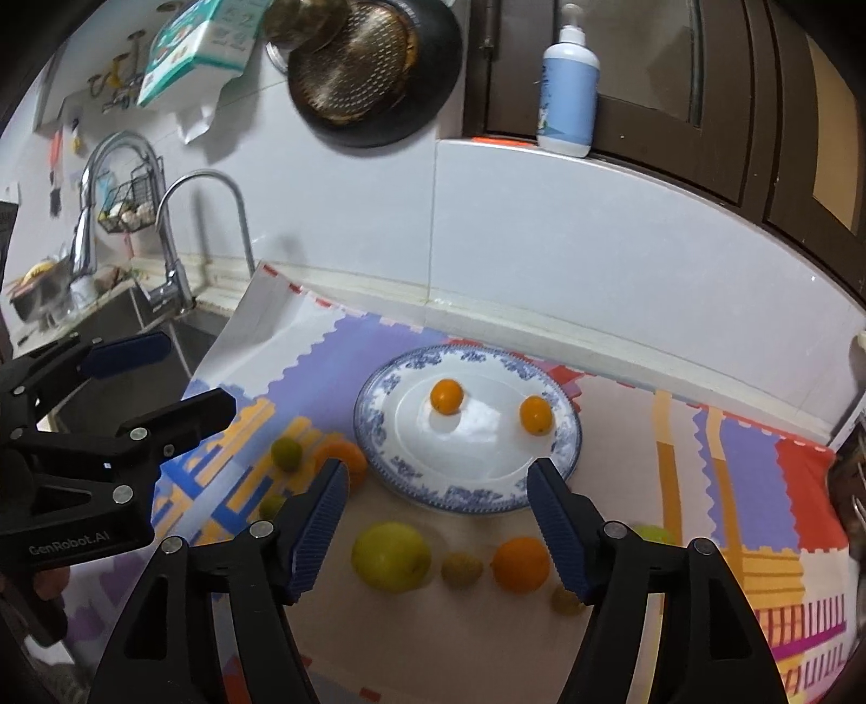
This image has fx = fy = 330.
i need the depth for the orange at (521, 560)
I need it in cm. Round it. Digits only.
19
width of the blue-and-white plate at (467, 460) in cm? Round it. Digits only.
22
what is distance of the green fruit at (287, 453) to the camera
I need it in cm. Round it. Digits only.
26
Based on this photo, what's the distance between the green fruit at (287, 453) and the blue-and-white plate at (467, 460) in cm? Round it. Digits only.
16
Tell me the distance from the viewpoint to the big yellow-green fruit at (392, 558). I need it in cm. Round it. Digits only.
18
